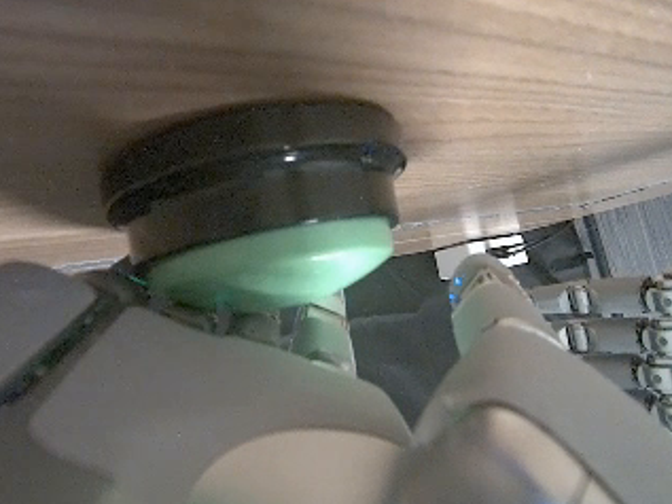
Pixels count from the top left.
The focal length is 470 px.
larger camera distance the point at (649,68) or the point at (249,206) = point at (649,68)
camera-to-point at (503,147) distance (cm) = 19.2
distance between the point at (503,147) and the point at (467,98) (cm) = 7.0
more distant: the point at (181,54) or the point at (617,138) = point at (617,138)
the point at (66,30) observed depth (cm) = 6.1
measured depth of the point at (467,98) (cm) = 12.8
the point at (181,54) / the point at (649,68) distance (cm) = 13.2
